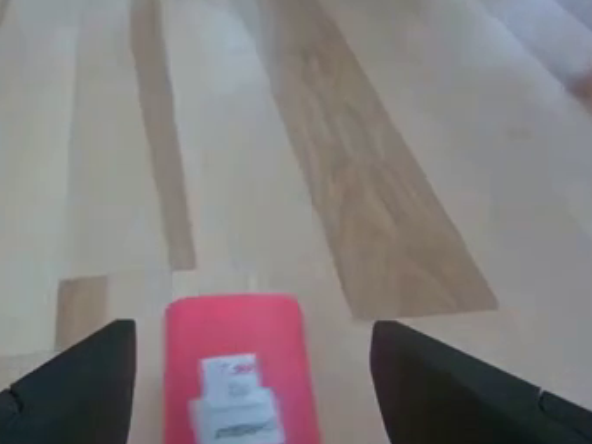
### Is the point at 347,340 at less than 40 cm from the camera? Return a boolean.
True

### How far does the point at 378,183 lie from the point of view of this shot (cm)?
21.9 cm.

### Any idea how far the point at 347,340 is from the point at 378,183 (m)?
0.073 m.

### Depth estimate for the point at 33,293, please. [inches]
6.4 in.

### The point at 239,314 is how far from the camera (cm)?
12.6 cm.

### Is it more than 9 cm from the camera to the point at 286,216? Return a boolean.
True

